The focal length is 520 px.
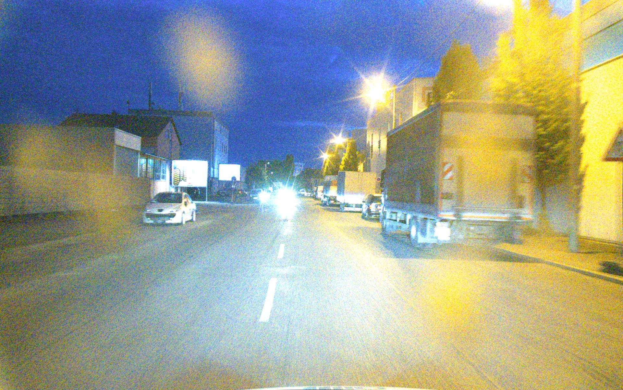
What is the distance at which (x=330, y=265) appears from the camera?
10956 mm

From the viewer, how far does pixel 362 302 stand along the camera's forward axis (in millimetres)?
7213

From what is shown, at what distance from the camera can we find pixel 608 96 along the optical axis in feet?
57.6

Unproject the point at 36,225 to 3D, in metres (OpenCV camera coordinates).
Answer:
(-10.75, 1.24, 20.12)

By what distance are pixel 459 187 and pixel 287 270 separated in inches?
217

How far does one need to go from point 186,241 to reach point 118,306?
30.7ft

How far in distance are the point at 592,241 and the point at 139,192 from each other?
30.0 meters

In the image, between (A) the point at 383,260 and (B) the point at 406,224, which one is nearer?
(A) the point at 383,260

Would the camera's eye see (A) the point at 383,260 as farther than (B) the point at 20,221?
No

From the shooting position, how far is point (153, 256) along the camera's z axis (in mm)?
12243

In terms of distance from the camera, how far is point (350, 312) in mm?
6626

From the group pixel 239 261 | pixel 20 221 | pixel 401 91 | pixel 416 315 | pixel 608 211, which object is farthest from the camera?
pixel 401 91

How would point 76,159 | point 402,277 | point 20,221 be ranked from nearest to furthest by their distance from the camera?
point 402,277 < point 20,221 < point 76,159

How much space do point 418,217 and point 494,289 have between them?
7.30m

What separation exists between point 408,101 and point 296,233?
33094mm

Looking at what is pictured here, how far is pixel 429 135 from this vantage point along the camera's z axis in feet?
47.9

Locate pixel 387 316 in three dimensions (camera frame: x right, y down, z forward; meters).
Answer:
(0.87, 1.45, 6.43)

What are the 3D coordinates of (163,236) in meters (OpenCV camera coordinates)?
(-5.24, 1.46, 17.89)

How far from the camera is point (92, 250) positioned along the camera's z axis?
1373 cm

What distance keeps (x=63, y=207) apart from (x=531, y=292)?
76.5ft

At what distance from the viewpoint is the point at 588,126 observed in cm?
1868

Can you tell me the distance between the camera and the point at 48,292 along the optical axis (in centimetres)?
766

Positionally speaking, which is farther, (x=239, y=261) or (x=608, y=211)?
(x=608, y=211)
